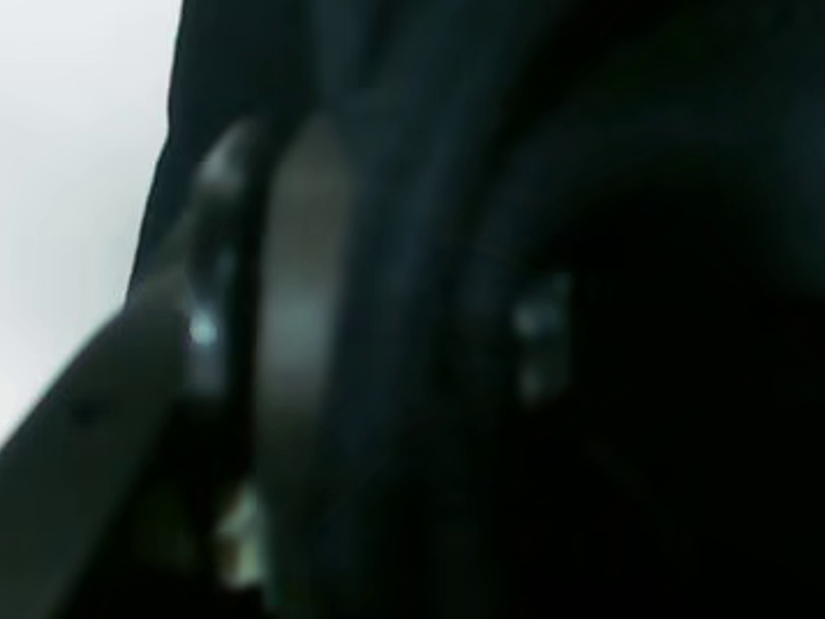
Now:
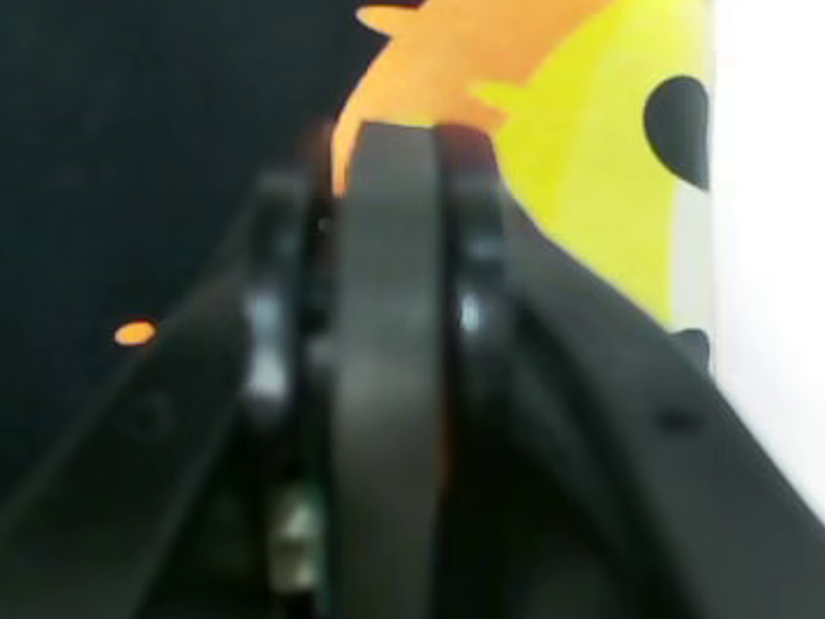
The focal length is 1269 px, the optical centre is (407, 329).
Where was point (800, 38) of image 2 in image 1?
out of view
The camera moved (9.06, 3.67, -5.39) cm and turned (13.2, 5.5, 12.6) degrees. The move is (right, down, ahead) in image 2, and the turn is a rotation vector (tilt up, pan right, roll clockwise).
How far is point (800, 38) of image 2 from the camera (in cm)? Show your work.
Match in image 1: out of view, so can't triangulate
Depth ≈ 18.8 cm
